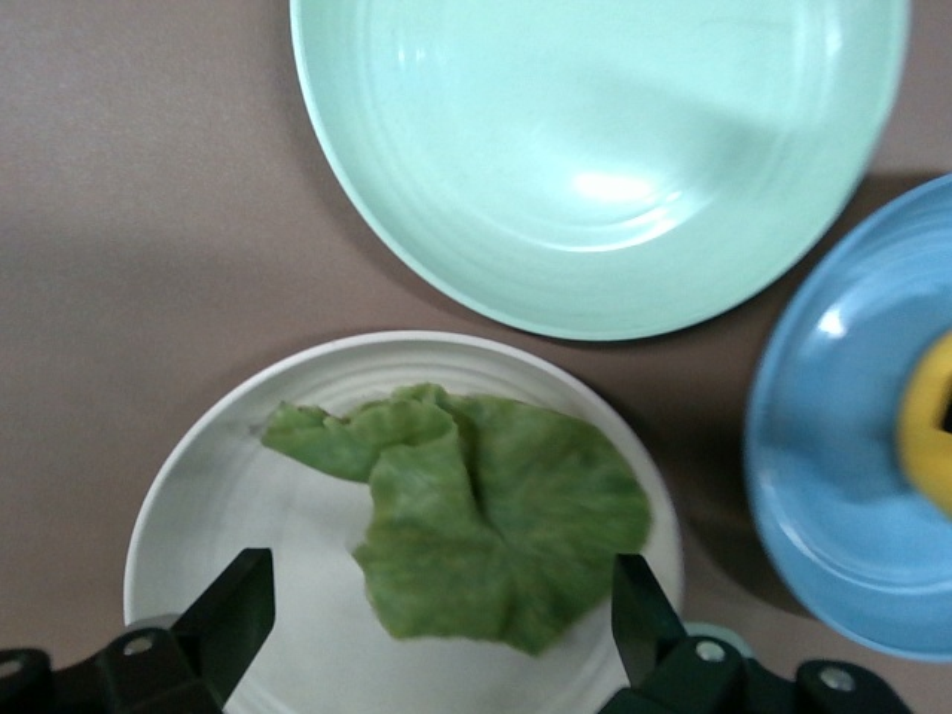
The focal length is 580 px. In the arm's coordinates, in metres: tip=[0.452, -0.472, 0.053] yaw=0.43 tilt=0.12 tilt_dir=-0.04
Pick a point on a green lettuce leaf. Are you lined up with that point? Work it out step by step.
Green lettuce leaf: at (476, 513)
Where the gripper would land: (438, 517)
Offset right in the image ≈ 0.014 m
Offset up in the image ≈ -0.001 m
Image right, in the arm's axes = (cos(yaw), sin(yaw)) = (cos(0.43), sin(0.43)) = (0.909, 0.417)
Image up, in the arm's axes = (-sin(yaw), cos(yaw)) = (-0.417, 0.909)
Move = offset right × image right + offset up × image up = 0.014 × (0.909, 0.417) + (-0.001) × (-0.417, 0.909) = (0.013, 0.005) m
Goal = tip + move = (0.452, -0.472) + (0.013, 0.005) = (0.465, -0.467) m
Length of the move = √(0.013² + 0.005²) = 0.014 m
Lined up (within 0.02 m)? 0.014 < 0.02, so yes
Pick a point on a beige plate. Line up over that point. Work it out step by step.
Beige plate: at (225, 476)
Where the gripper would land: (438, 517)
Offset right in the image ≈ -0.074 m
Offset up in the image ≈ 0.018 m
Image right, in the arm's axes = (cos(yaw), sin(yaw)) = (cos(0.43), sin(0.43)) = (0.909, 0.417)
Image up, in the arm's axes = (-sin(yaw), cos(yaw)) = (-0.417, 0.909)
Move = offset right × image right + offset up × image up = -0.074 × (0.909, 0.417) + 0.018 × (-0.417, 0.909) = (-0.075, -0.014) m
Goal = tip + move = (0.452, -0.472) + (-0.075, -0.014) = (0.377, -0.486) m
Length of the move = √((-0.075)² + (-0.014)²) = 0.076 m
Already lined up (within 0.02 m)? 0.076 ≥ 0.02, so no
